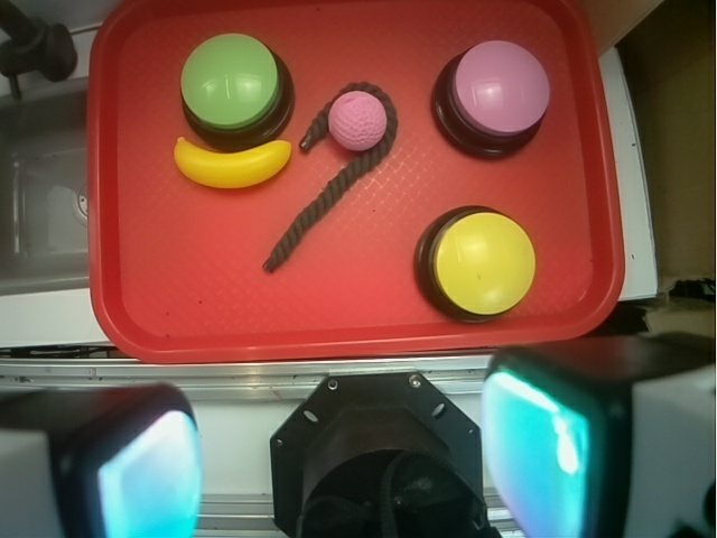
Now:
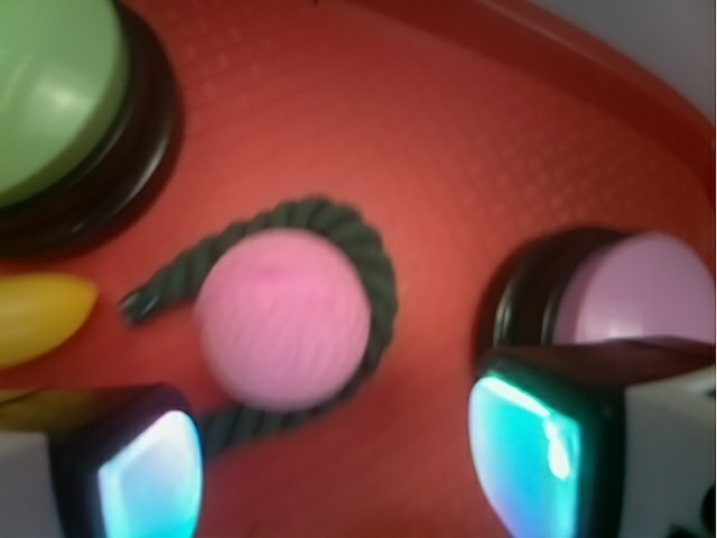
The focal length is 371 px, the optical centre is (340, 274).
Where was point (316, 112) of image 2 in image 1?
[337, 54]
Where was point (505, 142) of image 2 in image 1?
[424, 32]
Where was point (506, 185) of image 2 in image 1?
[431, 51]
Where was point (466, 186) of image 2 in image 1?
[412, 59]
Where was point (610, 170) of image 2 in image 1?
[483, 23]
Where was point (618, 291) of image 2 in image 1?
[474, 70]
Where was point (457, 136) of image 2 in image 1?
[401, 39]
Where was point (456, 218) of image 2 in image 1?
[412, 74]
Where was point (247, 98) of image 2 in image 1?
[307, 60]
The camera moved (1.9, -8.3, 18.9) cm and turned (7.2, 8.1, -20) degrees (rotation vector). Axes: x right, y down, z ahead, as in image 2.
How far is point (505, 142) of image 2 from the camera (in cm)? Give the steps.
In image 1: (424, 32)
Lens distortion: too large to triangulate
Depth ≈ 14.6 cm
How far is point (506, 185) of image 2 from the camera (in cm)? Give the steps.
In image 1: (431, 51)
Lens distortion: too large to triangulate
Depth ≈ 14.4 cm
